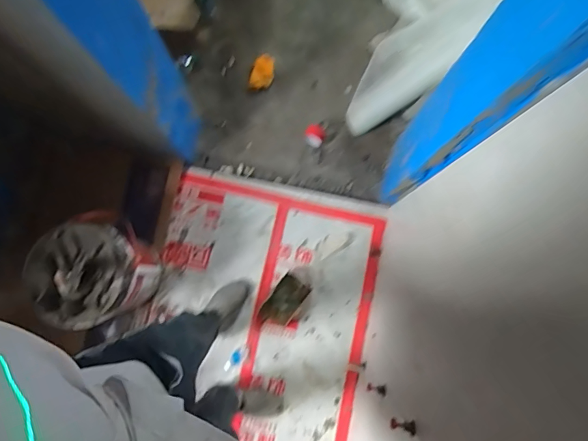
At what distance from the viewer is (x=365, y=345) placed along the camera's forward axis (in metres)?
1.499

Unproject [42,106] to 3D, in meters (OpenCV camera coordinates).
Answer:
(-0.767, -0.347, 1.214)

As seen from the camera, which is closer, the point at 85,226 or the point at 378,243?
the point at 85,226

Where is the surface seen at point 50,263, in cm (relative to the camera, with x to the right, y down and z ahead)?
(-78.5, 13.7, 128.8)

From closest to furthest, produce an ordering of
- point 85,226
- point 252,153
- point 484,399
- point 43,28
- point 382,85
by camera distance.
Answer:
point 484,399 < point 43,28 < point 85,226 < point 382,85 < point 252,153

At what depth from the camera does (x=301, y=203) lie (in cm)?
163.5

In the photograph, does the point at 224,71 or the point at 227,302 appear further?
the point at 224,71

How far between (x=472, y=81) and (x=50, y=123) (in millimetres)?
1319

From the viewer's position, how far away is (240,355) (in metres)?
1.535

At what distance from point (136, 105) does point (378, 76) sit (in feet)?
2.974

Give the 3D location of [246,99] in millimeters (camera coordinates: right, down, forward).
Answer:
(-207, -534, 1750)

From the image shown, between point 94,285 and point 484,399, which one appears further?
point 94,285

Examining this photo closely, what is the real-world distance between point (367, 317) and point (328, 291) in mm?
185

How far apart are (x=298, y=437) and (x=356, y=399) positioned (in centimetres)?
28.4

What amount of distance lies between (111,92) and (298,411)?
1.268 m

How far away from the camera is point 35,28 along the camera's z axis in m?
0.825

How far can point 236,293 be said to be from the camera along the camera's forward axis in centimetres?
157.0

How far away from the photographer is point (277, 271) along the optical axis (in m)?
1.578

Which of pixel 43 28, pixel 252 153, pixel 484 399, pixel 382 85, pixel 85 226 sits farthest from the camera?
pixel 252 153

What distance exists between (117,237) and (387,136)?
45.97 inches

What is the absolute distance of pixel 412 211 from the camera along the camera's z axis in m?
1.526

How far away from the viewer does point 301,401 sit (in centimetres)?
151.1

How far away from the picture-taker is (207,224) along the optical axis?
1.623m
